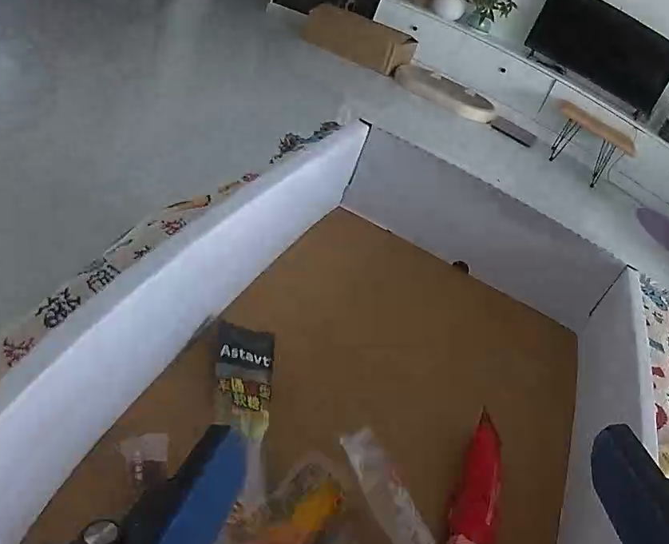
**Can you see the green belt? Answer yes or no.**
no

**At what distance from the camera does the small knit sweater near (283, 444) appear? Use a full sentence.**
I'd need a view that shows the small knit sweater, and this one doesn't.

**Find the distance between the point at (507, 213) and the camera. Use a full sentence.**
The point at (507, 213) appears at a camera distance of 0.439 m.

